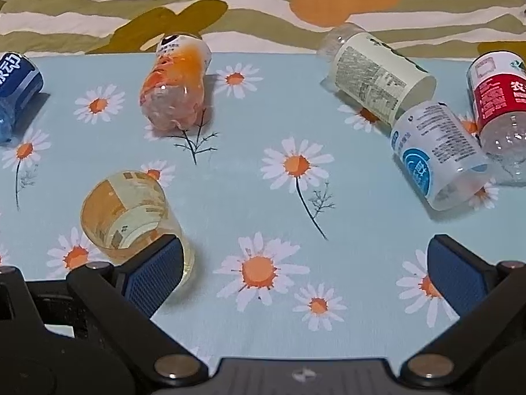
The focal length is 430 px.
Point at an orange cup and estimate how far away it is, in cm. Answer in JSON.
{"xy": [178, 83], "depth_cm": 37.2}
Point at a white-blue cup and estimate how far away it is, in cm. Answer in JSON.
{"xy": [440, 154], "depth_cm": 31.9}
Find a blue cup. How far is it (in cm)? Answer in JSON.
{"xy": [3, 98], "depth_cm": 37.3}
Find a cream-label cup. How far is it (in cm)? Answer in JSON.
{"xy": [374, 73], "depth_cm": 37.9}
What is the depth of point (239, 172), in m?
0.38
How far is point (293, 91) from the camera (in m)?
0.44
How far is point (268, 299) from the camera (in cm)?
30.2
